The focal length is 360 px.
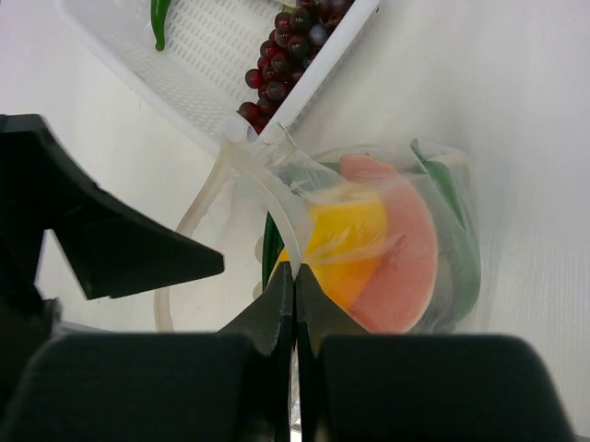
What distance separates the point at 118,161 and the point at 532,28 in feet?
1.665

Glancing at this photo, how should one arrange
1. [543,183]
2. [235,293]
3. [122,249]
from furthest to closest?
1. [235,293]
2. [543,183]
3. [122,249]

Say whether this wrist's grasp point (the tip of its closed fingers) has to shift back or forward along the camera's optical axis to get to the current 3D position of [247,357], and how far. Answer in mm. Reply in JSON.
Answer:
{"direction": "back", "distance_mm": 111}

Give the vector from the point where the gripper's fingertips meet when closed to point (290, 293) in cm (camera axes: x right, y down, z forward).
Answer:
(-0.1, 0.1, -3.9)

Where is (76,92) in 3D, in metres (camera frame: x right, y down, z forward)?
(-0.335, -0.200, 0.540)

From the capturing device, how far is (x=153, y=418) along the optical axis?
1.18 inches

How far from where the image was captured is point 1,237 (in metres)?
0.126

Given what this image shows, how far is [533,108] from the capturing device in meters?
0.322

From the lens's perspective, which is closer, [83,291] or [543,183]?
[83,291]

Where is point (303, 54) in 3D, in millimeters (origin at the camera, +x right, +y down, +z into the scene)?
(5, -160, 337)

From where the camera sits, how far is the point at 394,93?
0.369m

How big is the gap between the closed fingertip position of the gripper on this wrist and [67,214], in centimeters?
10.7

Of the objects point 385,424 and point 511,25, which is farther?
point 511,25

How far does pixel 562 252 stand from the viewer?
1.018ft

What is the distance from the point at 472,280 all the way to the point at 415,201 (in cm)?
11.5

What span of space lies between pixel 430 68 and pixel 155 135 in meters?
0.349

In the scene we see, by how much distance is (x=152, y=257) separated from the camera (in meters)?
0.193

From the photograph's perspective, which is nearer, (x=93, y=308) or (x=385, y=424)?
(x=385, y=424)

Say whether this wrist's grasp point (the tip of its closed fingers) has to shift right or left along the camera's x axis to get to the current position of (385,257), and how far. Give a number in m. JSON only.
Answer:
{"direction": "right", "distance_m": 0.061}

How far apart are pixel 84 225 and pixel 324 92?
0.981 ft

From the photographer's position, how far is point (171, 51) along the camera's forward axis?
0.472 m

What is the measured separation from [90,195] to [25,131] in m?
0.035

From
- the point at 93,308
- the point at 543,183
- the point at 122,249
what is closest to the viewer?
the point at 122,249

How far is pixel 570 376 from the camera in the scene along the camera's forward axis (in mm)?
306

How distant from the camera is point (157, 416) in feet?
0.099

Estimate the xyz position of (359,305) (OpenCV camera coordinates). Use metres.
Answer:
(0.041, 0.053, 0.240)

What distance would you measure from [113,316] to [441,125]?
47.8cm
